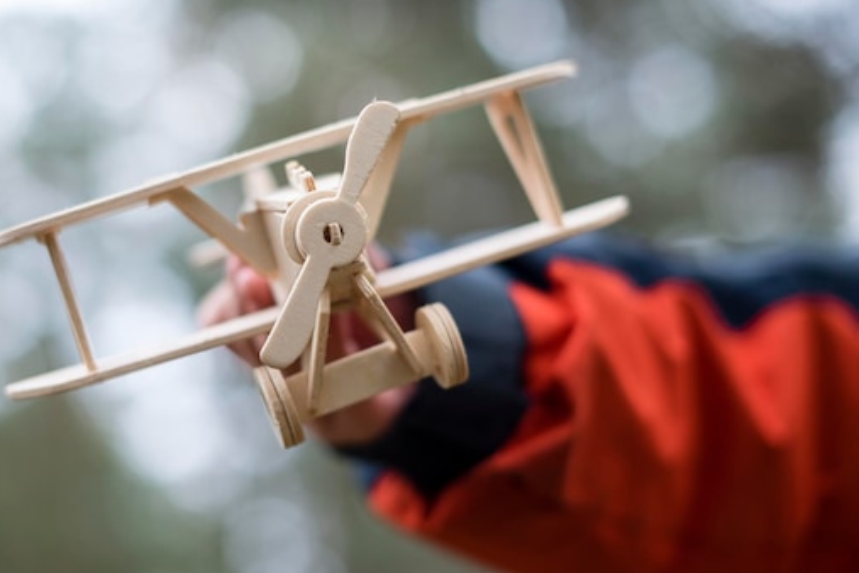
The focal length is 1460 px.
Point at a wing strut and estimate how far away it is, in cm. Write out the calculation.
Pixel: (70, 299)
Opposite edges: (48, 233), (92, 370)
Size in the image = √((92 - 48)² + (370 - 233)²) = 144 px
True size ≈ 4.7 cm
Distance from the camera = focal length · true size / size in the image = 1460 · 4.7 / 144 = 47.7 cm
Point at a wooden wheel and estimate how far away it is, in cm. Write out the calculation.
Pixel: (280, 407)
Opposite edges: (263, 367), (295, 445)
Size in the image = √((295 - 263)² + (445 - 367)²) = 84 px
True size ≈ 2.6 cm
Distance from the camera = focal length · true size / size in the image = 1460 · 2.6 / 84 = 45.2 cm
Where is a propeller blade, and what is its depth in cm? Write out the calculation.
Pixel: (297, 314)
Opposite edges: (275, 367), (324, 255)
Size in the image = √((324 - 275)² + (367 - 255)²) = 122 px
True size ≈ 3.6 cm
Distance from the camera = focal length · true size / size in the image = 1460 · 3.6 / 122 = 43.1 cm
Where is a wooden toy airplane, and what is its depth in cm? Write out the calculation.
Pixel: (326, 255)
Opposite edges: (11, 387), (620, 199)
Size in the image = √((620 - 11)² + (387 - 199)²) = 637 px
True size ≈ 20.0 cm
Distance from the camera = focal length · true size / size in the image = 1460 · 20.0 / 637 = 45.8 cm
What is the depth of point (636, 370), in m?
0.622
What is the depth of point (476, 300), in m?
0.587
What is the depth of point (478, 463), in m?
0.615
